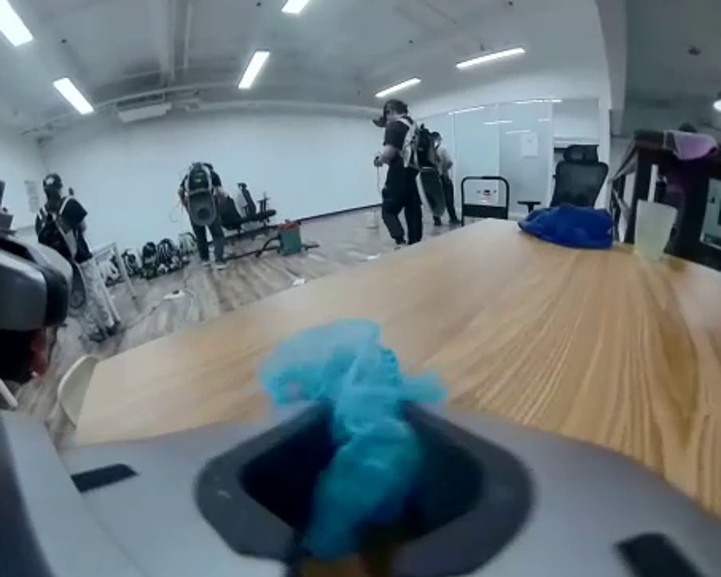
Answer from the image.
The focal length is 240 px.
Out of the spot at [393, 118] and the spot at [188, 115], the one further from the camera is the spot at [188, 115].
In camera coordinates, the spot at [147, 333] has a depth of 1.61 m.
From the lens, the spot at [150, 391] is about 0.16 m away.
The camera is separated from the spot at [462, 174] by 4.81 m.
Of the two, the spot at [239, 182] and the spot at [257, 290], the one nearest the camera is the spot at [257, 290].
